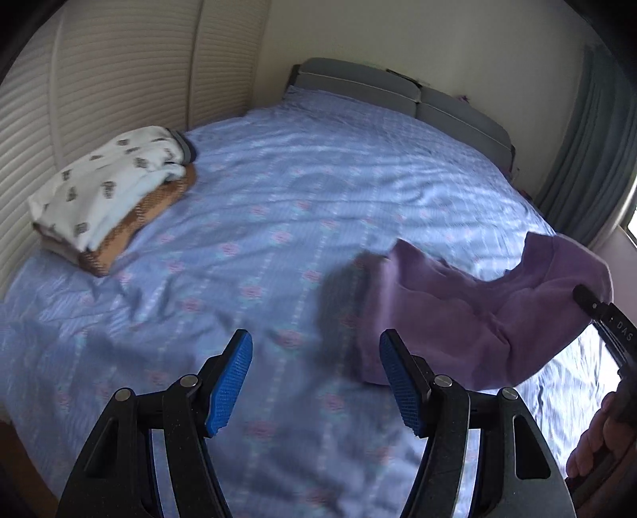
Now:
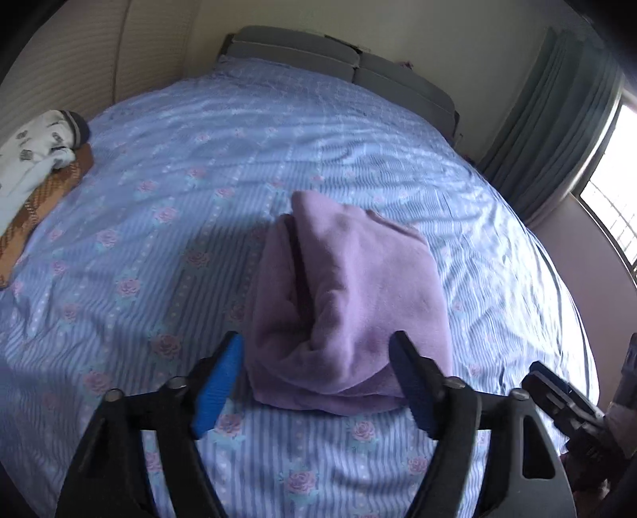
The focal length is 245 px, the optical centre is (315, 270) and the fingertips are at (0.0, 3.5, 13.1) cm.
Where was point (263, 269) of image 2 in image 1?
[372, 290]
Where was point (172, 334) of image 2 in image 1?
[296, 330]
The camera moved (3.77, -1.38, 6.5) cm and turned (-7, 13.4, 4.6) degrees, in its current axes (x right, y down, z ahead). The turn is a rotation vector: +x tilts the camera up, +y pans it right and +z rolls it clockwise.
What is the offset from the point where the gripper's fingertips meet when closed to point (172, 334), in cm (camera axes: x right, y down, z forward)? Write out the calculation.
Same point in image 1: (296, 330)
Lens distortion: too large to triangulate
Depth ≈ 15.6 cm
Right of the camera ≈ -10.6 cm
Down from the camera ≈ 4.7 cm
Offset = (right, down, depth) - fingertips = (-10.6, 4.7, 15.6) - (0.0, 3.5, 13.1) = (-10.6, 1.2, 2.5) cm
Between the fingers? no
